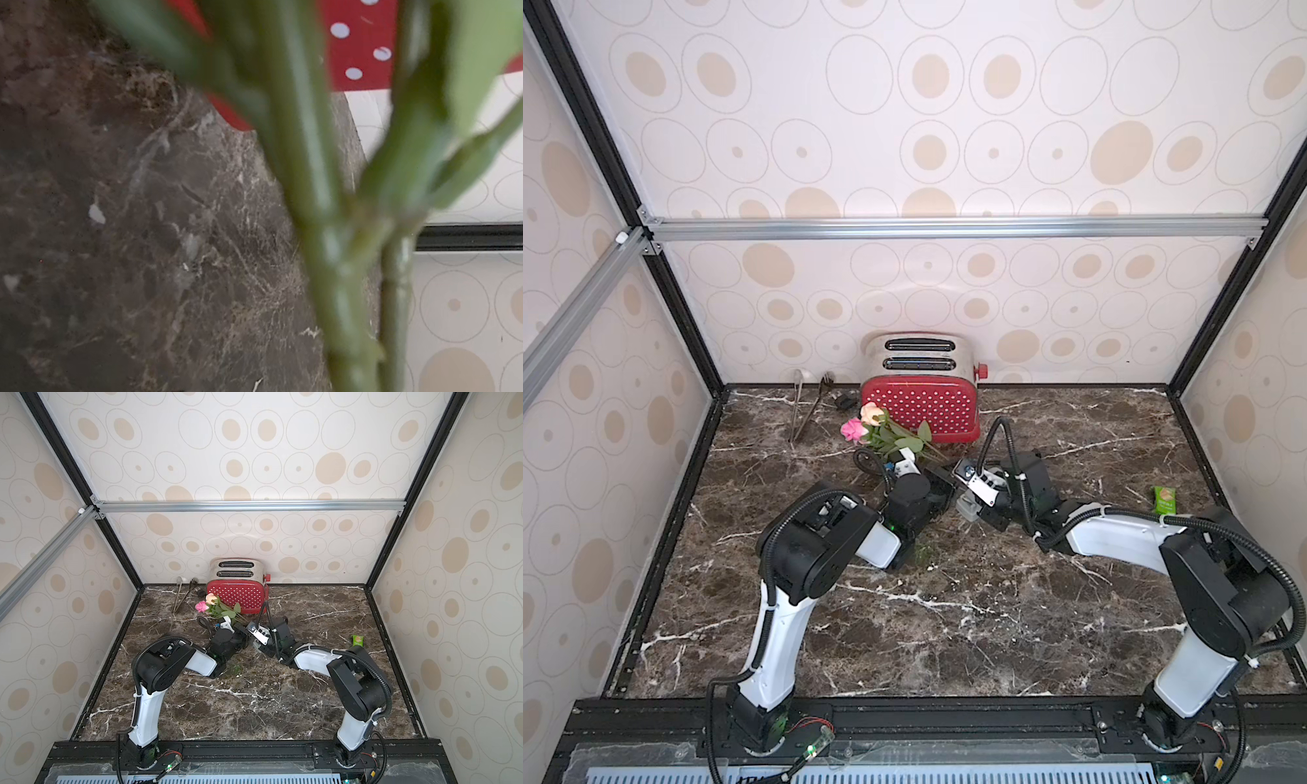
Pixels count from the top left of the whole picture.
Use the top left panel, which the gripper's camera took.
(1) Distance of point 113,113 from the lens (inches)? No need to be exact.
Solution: I'd say 7 inches.
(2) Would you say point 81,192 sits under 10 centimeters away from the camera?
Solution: no
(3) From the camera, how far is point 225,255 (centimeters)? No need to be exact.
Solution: 23 centimeters.
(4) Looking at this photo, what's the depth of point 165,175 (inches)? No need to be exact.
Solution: Somewhere near 7 inches.
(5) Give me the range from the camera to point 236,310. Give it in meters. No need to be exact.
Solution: Somewhere near 0.24 meters.
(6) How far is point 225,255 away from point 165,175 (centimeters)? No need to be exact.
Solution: I get 5 centimeters.
